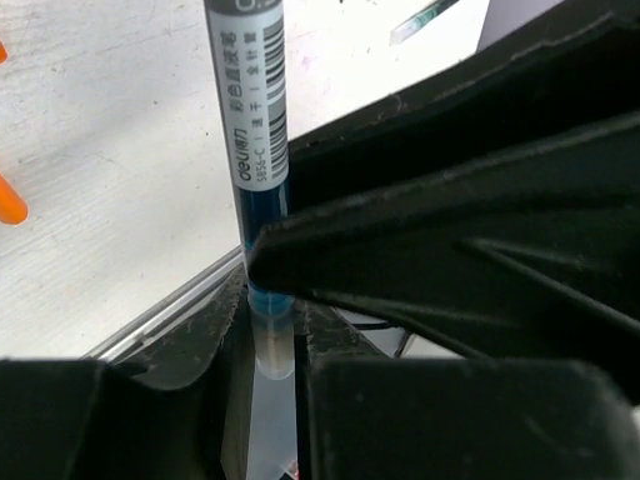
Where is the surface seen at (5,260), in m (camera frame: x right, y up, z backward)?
(-0.141, -0.009, -0.212)

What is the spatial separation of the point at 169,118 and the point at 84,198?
0.193 ft

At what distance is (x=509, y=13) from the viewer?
551mm

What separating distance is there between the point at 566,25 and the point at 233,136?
0.06 m

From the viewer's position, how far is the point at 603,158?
0.07m

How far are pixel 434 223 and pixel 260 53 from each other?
1.34 inches

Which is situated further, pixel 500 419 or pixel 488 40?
pixel 488 40

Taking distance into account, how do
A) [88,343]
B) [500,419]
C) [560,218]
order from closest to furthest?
[500,419]
[560,218]
[88,343]

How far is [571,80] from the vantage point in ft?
0.27

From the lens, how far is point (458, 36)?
49.5 centimetres

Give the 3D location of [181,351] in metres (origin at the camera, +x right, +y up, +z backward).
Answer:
(-0.024, -0.019, -0.083)

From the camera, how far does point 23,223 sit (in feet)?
0.69

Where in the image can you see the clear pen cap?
(271,351)

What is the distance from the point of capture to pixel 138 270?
0.934 feet

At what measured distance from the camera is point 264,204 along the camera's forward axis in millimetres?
83

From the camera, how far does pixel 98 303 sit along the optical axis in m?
0.27

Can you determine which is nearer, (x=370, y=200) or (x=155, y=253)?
(x=370, y=200)

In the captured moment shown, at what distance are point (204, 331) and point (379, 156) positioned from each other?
47mm

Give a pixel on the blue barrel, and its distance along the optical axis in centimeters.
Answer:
(243, 109), 7.1 centimeters
